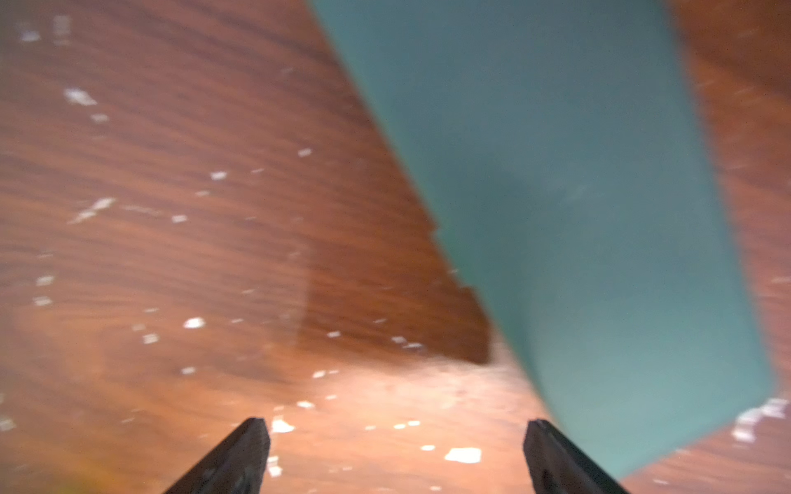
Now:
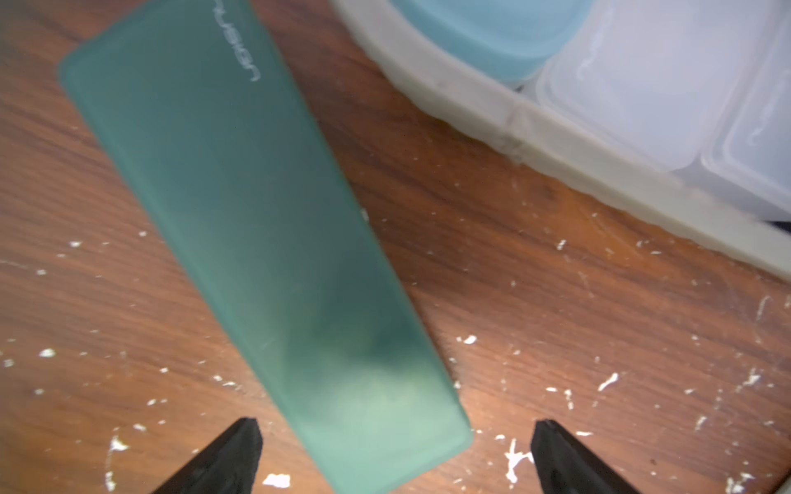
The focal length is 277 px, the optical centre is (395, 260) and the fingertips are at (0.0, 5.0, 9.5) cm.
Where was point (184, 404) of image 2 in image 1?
[357, 374]
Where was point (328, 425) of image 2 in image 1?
[578, 370]
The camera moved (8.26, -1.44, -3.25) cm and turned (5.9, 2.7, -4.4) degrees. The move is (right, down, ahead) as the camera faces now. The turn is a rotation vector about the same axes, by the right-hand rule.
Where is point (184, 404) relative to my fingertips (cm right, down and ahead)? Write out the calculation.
Match in image 1: (357, 374)
Lens distortion: small
Without the rotation = (357, 374) rotated by (-5.9, -2.7, 4.4) degrees = (331, 406)
Parallax in x = 331 − 184 = 147 px
Pixels from centre = 331 − 395 = -64 px
Depth = (focal length × move right − pixels from centre × move ahead) ÷ parallax = (277 × 8.26 − (-64) × (-3.25)) ÷ 147 = (2288.02 − 208) ÷ 147 = 2080.02 ÷ 147 = 14.1 cm
Right of the camera ≈ -10.7 cm
Down from the camera ≈ 6.8 cm
Offset = (right, down, depth) − fingertips = (-10.7, 6.8, 14.1) − (0.0, 5.0, 9.5) = (-10.7, 1.8, 4.6) cm
Between the fingers? no
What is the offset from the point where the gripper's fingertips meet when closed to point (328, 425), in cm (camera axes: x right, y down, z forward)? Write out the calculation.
Match in image 1: (578, 370)
Lens distortion: small
Without the rotation = (578, 370) rotated by (-5.9, -2.7, 4.4) degrees = (558, 414)
Parallax in x = 558 − 328 = 230 px
Pixels from centre = 558 − 395 = 163 px
Depth = (focal length × move right − pixels from centre × move ahead) ÷ parallax = (277 × 8.26 − 163 × (-3.25)) ÷ 230 = (2288.02 − (-529.75)) ÷ 230 = 2817.77 ÷ 230 = 12.3 cm
Right of the camera ≈ -3.0 cm
Down from the camera ≈ 6.8 cm
Offset = (right, down, depth) − fingertips = (-3.0, 6.8, 12.3) − (0.0, 5.0, 9.5) = (-3.0, 1.8, 2.8) cm
Between the fingers? no
